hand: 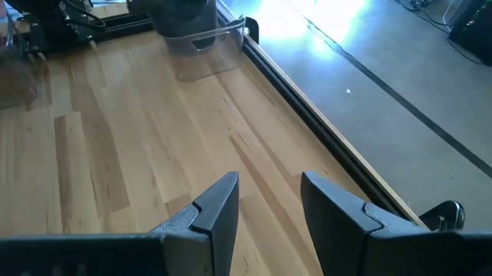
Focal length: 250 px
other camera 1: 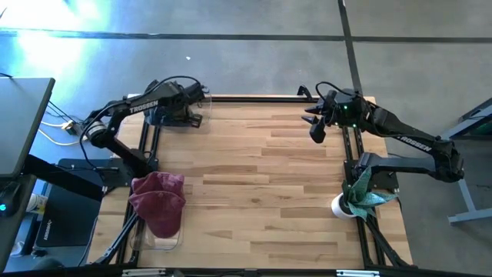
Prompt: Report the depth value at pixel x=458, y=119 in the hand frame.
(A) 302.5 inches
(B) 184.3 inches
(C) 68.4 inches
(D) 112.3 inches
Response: C

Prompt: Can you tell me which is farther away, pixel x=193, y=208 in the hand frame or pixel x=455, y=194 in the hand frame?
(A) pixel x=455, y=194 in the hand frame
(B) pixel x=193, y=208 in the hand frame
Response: A

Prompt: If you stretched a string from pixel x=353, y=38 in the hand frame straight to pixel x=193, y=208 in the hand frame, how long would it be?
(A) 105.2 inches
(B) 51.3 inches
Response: A

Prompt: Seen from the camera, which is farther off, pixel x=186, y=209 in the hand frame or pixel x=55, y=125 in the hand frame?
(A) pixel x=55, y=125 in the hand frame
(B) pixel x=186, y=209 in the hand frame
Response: A

